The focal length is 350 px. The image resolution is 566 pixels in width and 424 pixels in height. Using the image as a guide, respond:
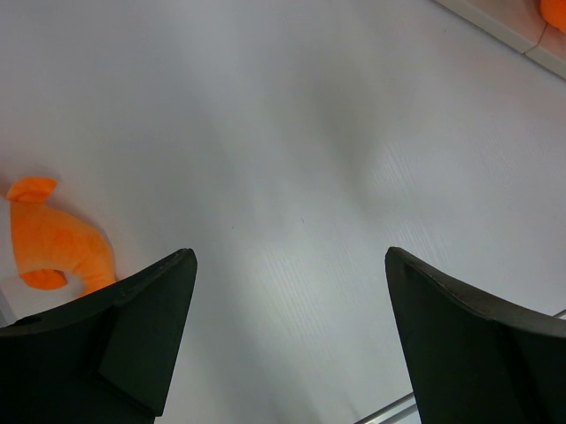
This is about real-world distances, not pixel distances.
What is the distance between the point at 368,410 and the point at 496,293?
0.235 metres

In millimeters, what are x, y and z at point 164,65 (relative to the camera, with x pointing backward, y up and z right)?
(-405, 171, -139)

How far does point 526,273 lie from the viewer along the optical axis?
46.9cm

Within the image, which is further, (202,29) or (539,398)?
(202,29)

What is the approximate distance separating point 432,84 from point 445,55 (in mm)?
42

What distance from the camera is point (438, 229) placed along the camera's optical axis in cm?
45.1

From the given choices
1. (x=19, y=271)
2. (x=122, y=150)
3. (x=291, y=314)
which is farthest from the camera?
(x=291, y=314)

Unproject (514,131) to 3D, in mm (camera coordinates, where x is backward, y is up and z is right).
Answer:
(-459, 109, 312)

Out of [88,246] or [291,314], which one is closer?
[88,246]

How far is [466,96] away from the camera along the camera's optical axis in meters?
0.450

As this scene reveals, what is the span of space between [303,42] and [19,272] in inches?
15.93

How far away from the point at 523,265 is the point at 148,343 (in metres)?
0.523

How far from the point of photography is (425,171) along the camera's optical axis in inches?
17.58

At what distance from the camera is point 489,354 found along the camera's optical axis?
71 mm

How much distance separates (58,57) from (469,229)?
546 millimetres

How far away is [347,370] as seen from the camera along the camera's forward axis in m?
0.444

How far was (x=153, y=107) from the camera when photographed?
1.331 feet

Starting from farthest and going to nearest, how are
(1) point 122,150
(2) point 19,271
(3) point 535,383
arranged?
(1) point 122,150 → (2) point 19,271 → (3) point 535,383

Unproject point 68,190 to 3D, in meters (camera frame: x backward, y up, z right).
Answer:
(-0.397, 0.024, -0.247)

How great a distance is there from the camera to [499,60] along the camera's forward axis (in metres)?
0.453

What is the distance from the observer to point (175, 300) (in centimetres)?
12.6

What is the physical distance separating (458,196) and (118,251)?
0.434 meters

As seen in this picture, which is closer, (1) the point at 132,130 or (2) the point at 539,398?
(2) the point at 539,398
